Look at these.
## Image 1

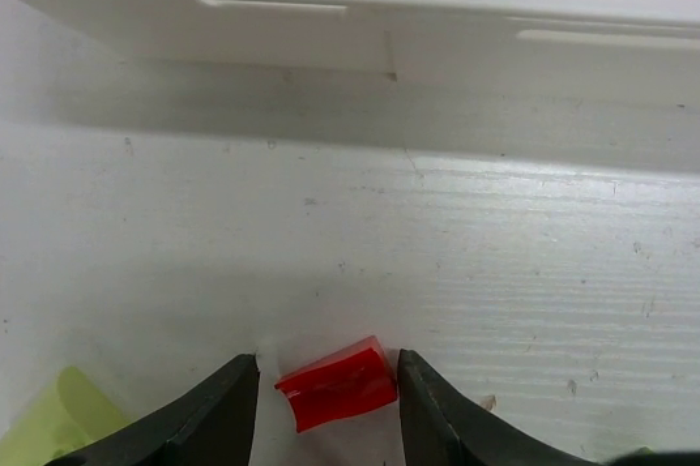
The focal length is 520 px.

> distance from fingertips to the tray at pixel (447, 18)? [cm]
approximately 9.3 cm
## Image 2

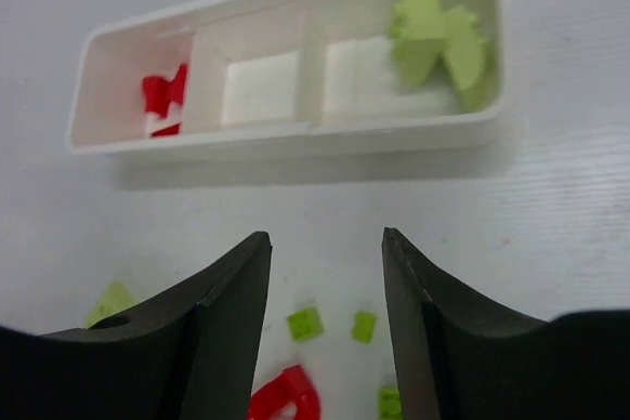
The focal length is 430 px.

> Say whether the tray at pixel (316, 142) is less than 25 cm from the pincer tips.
yep
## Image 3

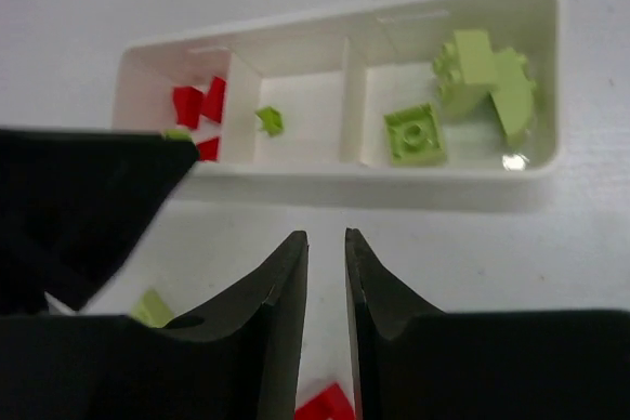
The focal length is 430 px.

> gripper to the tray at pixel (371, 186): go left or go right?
right
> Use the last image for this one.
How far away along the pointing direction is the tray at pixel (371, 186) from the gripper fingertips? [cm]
approximately 10.1 cm
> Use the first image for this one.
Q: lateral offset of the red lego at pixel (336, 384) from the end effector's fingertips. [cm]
0.3 cm to the right
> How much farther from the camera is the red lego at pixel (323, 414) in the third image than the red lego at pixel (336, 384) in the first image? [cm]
11.2 cm
